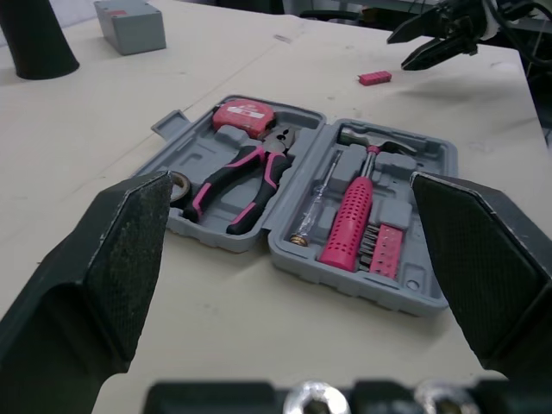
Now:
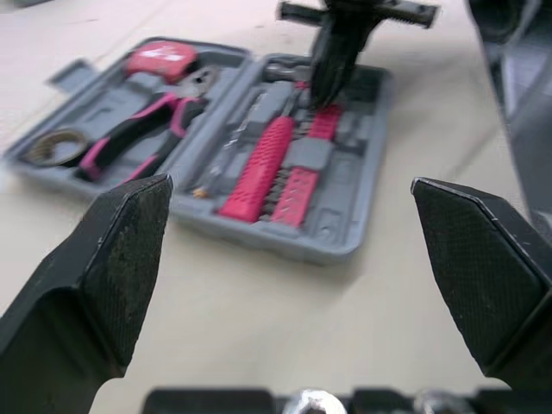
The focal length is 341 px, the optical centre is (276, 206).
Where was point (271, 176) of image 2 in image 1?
[361, 230]
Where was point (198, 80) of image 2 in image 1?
[282, 137]
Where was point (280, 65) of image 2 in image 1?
[352, 130]
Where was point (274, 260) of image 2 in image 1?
[370, 308]
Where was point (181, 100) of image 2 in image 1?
[270, 154]
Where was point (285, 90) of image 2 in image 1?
[360, 153]
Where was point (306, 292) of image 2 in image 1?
[405, 340]
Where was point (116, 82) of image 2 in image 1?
[202, 131]
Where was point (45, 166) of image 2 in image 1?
hidden
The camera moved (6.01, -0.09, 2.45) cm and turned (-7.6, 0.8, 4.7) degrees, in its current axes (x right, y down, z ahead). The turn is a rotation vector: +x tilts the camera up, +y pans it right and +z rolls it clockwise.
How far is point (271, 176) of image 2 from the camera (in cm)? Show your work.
Match in image 1: (361, 230)
Lens distortion: small
Corrected for the turn = (361, 230) rotated by (7.6, -0.8, -4.7) degrees = (356, 178)
Parallax in x = 356 - 271 = 85 px
Pixels from centre = 356 - 276 = 80 px
Depth = (focal length * move right - pixels from centre * move ahead) / parallax = (341 * 6.01 - 80 * 2.45) / 85 = (2049.41 - 196) / 85 = 1853.41 / 85 = 21.8 cm
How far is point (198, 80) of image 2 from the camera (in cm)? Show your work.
Match in image 1: (282, 137)
Lens distortion: small
Corrected for the turn = (282, 137) rotated by (7.6, -0.8, -4.7) degrees = (270, 88)
Parallax in x = 270 - 198 = 72 px
Pixels from centre = 270 - 276 = -6 px
Depth = (focal length * move right - pixels from centre * move ahead) / parallax = (341 * 6.01 - (-6) * 2.45) / 72 = (2049.41 - (-14.7)) / 72 = 2064.11 / 72 = 28.7 cm
